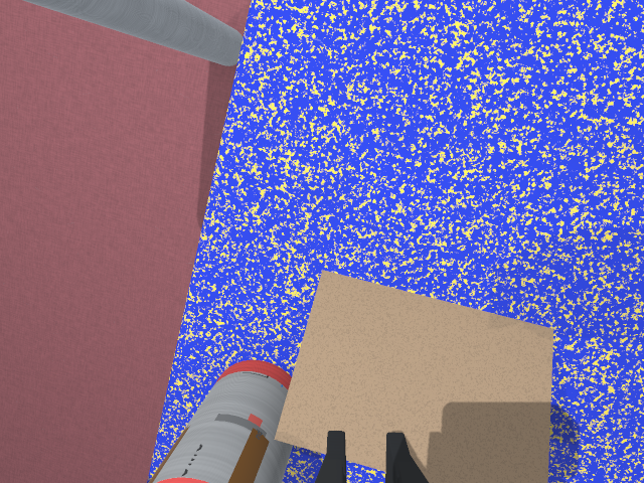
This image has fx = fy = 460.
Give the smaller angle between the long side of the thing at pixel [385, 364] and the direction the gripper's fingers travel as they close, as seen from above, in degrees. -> 12
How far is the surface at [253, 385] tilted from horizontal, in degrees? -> 90
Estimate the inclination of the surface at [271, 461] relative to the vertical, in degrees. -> 0
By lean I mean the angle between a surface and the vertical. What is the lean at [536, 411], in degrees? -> 48
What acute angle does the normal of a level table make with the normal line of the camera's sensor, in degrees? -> 17
